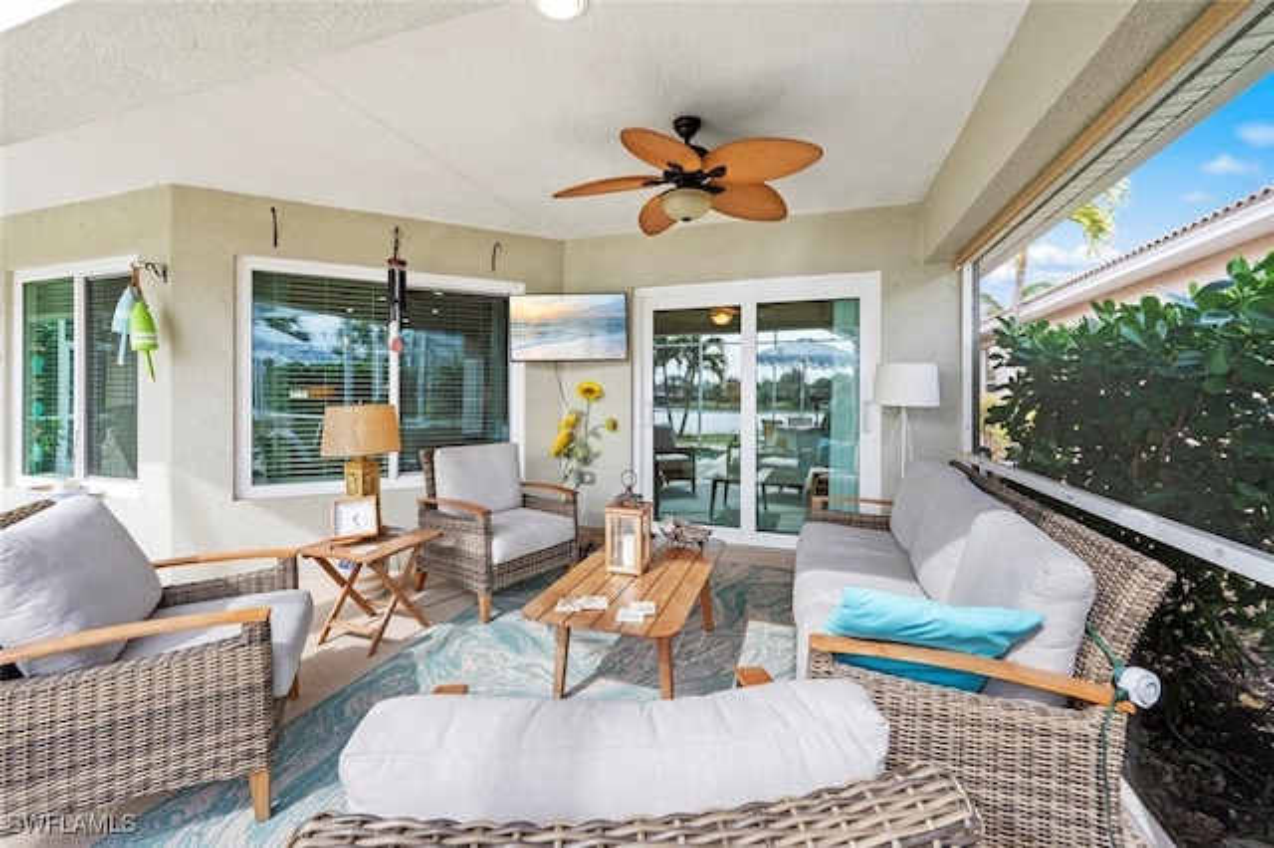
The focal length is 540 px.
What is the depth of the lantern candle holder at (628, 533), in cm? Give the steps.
Edge pixels: (628, 501), (628, 575)
True size ≈ 35.7 cm
Size in the image = 575 − 501 = 74 px
Distance = focal length × true size ÷ size in the image = 540 × 35.7 ÷ 74 = 260.5 cm
